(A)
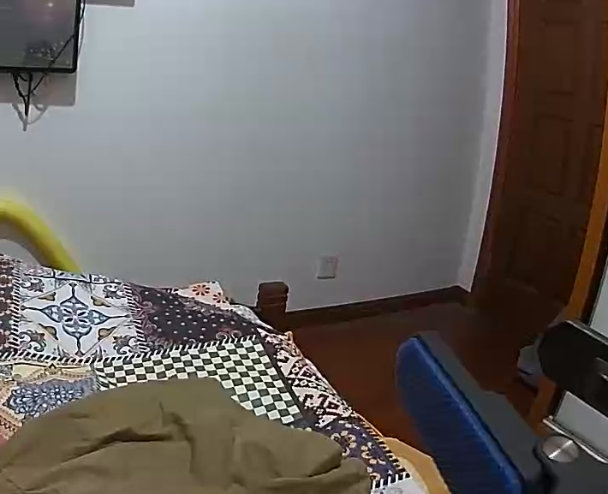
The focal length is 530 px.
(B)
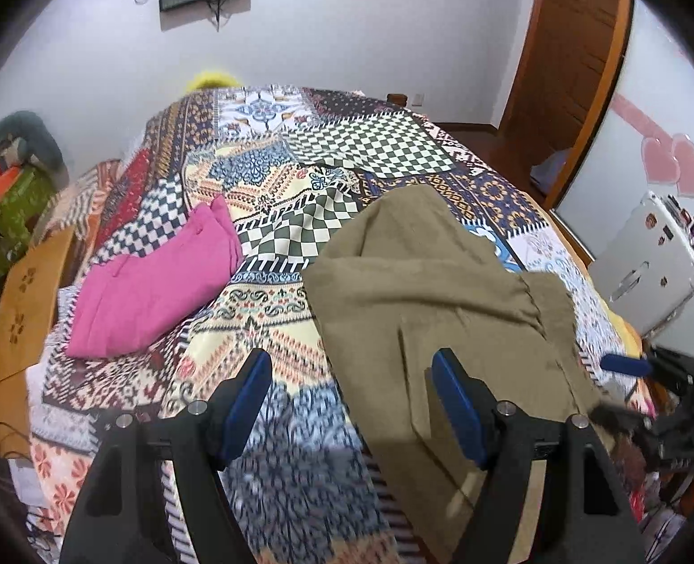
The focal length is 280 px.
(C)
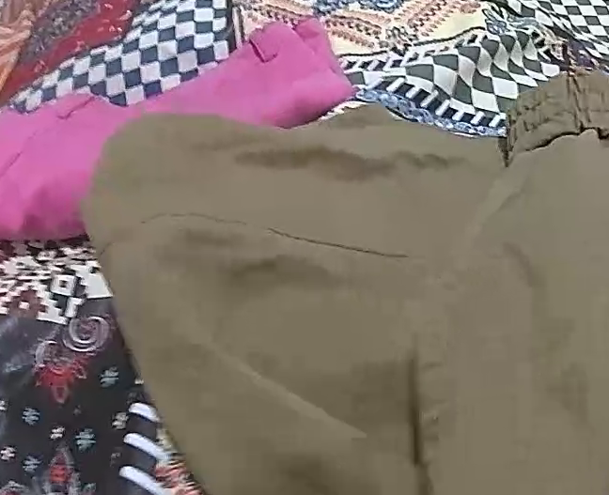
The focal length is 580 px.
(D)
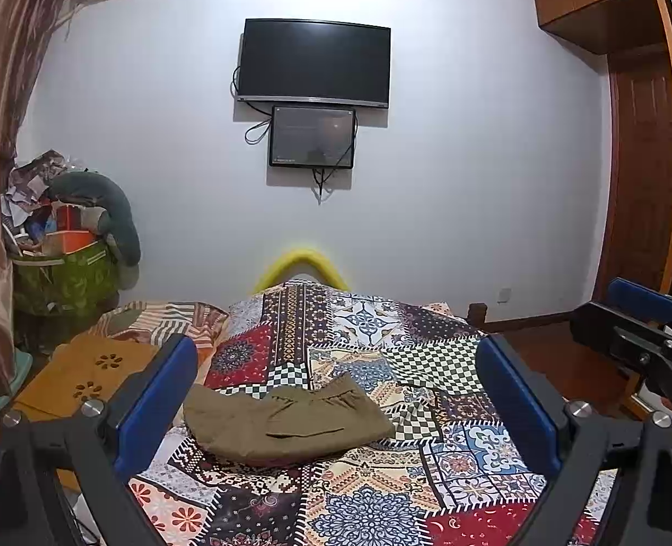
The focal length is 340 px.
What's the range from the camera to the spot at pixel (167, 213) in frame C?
~0.17 meters

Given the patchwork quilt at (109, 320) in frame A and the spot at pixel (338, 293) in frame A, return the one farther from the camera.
the spot at pixel (338, 293) in frame A

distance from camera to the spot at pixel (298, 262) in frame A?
~2.09 meters

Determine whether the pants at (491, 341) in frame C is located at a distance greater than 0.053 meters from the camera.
yes

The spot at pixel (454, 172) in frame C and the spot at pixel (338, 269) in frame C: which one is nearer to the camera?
the spot at pixel (338, 269) in frame C

